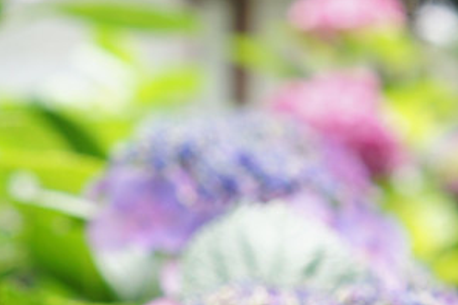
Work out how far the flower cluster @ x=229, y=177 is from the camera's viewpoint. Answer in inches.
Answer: 26.1 in
